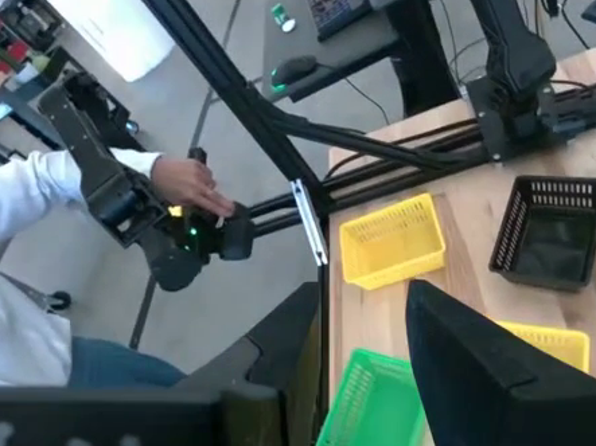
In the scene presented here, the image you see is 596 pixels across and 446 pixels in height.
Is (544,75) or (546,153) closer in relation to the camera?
(544,75)

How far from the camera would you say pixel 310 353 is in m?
0.08

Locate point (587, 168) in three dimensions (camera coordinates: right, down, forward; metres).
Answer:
(0.422, -0.079, 0.603)

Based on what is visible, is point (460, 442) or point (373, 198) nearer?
point (460, 442)

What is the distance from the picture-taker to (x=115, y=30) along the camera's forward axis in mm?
3713

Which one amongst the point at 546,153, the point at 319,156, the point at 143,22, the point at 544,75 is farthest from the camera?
the point at 143,22

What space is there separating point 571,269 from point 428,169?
0.913 feet

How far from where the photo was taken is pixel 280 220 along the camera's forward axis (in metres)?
0.88

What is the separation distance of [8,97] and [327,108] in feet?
7.01

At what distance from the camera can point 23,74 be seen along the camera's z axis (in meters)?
3.21

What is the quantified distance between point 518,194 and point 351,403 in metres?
0.37

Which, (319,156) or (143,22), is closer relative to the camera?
(319,156)

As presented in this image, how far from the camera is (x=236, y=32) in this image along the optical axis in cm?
367.3

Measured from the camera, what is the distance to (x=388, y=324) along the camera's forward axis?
629 mm

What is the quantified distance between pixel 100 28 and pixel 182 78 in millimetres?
743

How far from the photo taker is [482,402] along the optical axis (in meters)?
0.06

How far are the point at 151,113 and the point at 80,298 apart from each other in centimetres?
182.5

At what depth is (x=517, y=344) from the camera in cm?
6.9

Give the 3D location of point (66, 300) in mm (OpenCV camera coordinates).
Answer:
(-1415, 476, 2729)

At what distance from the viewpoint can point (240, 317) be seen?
1991mm

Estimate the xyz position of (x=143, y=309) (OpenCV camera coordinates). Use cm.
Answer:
(-83.6, 47.3, 240.2)

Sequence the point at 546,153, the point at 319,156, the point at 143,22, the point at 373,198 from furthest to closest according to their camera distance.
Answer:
the point at 143,22 > the point at 319,156 > the point at 373,198 > the point at 546,153

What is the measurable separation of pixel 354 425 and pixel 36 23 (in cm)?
475.9
